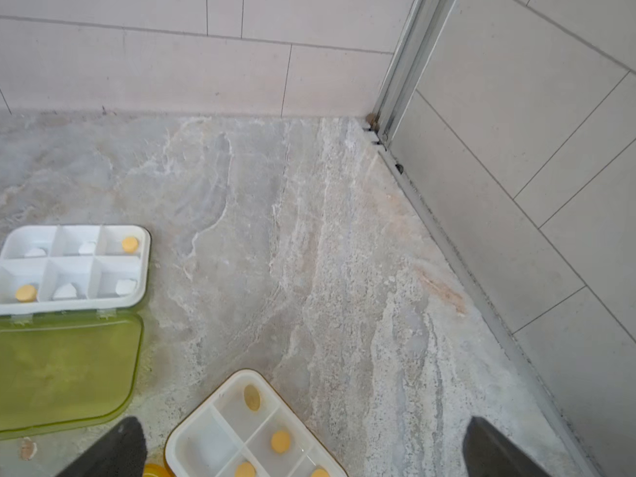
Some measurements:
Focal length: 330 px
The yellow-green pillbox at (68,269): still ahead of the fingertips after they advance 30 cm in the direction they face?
no

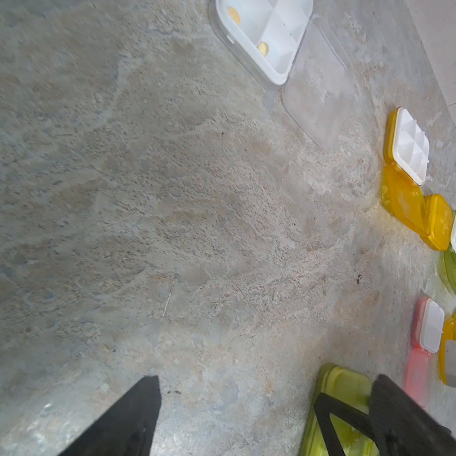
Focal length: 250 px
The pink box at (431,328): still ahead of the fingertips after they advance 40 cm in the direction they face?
no

